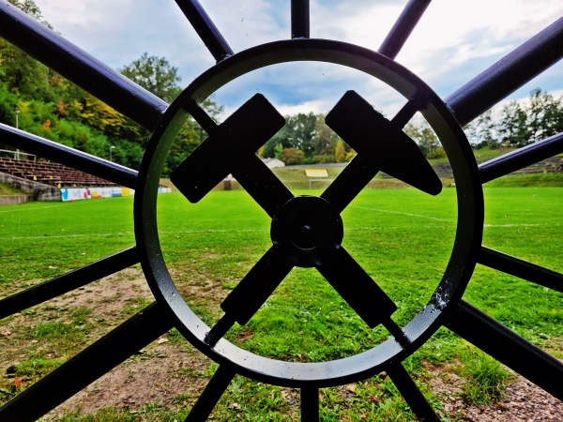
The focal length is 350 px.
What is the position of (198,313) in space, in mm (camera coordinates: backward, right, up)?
(-2977, -711, -879)

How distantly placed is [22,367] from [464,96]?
2693mm

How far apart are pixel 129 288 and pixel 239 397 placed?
2.43 metres

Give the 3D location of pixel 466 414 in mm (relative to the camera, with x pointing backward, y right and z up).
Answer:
(-1625, 866, -949)

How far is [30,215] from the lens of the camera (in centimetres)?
1141

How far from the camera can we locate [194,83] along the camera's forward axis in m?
0.89

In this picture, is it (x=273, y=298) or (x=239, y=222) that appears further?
(x=239, y=222)

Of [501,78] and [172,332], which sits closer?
[501,78]

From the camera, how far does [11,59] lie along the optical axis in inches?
178

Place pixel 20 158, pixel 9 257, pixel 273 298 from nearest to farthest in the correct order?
pixel 273 298 < pixel 9 257 < pixel 20 158

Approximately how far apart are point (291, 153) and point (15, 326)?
36.0m

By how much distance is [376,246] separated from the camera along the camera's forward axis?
18.7ft

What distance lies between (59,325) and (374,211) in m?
10.2

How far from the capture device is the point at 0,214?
1180cm

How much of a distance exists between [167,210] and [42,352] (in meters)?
11.4

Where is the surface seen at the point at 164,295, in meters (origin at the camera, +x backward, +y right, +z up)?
(-0.98, -0.33, -0.24)

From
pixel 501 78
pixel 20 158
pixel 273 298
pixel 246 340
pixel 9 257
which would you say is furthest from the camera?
pixel 20 158

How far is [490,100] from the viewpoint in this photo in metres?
1.00

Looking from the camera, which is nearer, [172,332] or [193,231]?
[172,332]

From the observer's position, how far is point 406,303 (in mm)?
3061

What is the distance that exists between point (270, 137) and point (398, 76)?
410 millimetres

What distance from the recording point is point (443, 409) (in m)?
1.66

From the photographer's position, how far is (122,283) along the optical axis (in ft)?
12.8
